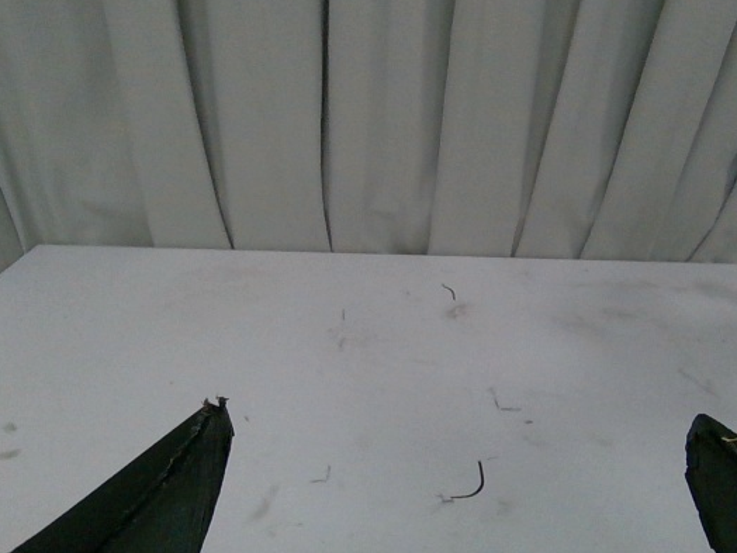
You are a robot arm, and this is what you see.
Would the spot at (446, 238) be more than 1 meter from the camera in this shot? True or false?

False.

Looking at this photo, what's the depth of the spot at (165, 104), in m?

0.588 meters.

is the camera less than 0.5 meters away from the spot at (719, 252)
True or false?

False.

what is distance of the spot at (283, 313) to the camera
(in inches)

23.1 inches.

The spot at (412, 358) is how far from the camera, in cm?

52.6 centimeters.

